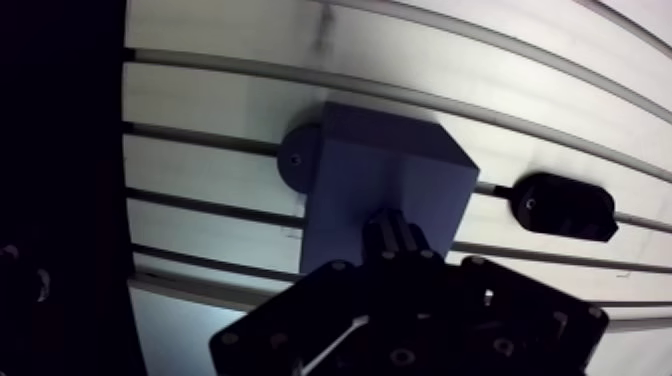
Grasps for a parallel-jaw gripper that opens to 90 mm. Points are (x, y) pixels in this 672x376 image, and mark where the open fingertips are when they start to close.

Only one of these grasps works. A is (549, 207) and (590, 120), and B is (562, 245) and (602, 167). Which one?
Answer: B

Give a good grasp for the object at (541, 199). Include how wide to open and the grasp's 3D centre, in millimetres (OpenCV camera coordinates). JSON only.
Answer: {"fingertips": [[554, 241], [581, 175]], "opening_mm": 58, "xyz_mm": [187, 14, 248]}

